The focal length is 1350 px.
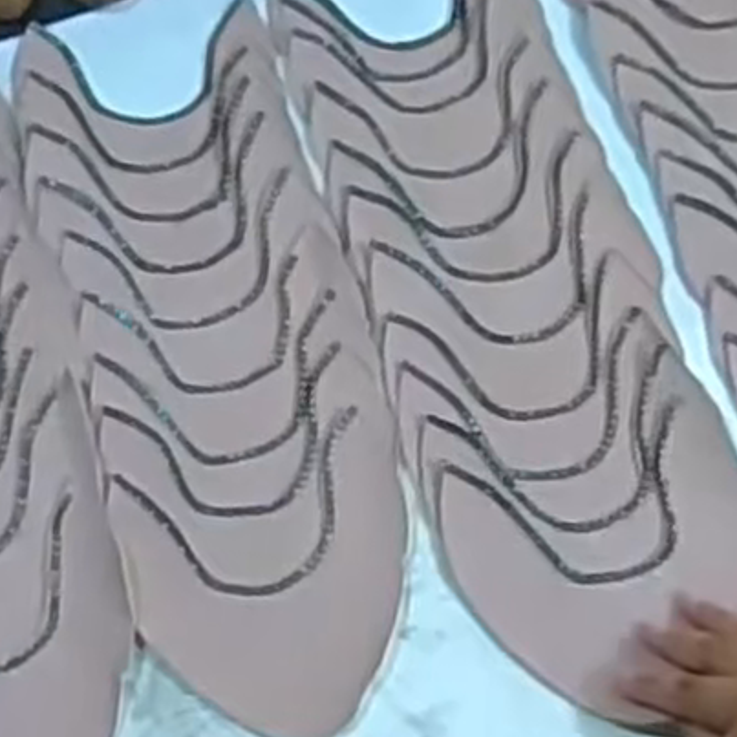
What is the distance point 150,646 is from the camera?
2.299 ft

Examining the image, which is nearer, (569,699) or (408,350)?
(569,699)

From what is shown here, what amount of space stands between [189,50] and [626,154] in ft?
0.931

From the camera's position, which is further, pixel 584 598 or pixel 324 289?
pixel 324 289

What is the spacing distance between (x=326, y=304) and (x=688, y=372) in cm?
20.9

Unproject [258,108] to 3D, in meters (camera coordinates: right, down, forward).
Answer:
(-0.069, -0.162, 0.844)

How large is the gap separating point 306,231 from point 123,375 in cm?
14.1

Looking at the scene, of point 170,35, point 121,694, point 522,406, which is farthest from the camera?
point 170,35

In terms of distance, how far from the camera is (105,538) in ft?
2.384

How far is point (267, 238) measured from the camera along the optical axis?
0.808 metres

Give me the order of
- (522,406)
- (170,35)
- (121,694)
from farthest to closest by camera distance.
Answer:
(170,35)
(522,406)
(121,694)

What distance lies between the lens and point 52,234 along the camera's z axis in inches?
31.64

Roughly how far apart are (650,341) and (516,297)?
0.261 ft

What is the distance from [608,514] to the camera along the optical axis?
28.83 inches

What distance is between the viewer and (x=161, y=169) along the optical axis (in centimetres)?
82.7

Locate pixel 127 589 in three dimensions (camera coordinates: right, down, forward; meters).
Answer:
(-0.130, 0.119, 0.713)

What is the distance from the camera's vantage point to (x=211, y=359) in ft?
2.545

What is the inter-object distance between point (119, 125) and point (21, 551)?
0.920ft

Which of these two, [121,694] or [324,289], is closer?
[121,694]

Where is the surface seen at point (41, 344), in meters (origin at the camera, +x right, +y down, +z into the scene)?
(-0.192, -0.014, 0.779)

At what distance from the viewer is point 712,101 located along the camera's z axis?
84.3 centimetres

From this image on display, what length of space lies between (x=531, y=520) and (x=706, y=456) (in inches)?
4.08

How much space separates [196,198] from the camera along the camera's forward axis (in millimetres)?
819
